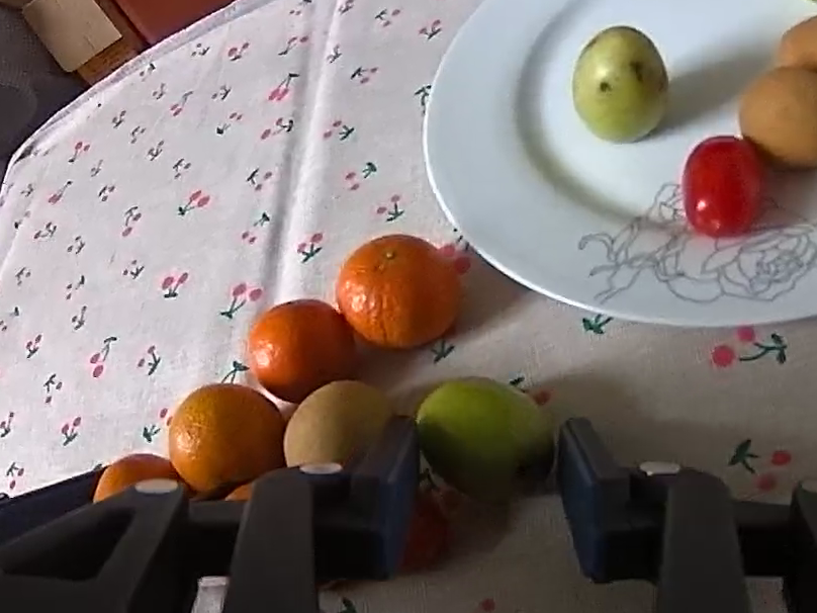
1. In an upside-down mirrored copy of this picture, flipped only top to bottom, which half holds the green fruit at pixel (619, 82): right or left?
right
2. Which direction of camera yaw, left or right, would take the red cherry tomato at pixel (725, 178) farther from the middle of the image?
left
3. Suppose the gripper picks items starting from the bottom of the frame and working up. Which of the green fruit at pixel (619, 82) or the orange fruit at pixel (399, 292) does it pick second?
the green fruit
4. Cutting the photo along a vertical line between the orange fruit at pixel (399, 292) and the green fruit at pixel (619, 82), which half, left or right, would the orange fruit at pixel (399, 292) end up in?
left
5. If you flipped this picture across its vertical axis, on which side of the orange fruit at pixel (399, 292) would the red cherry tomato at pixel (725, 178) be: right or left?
left
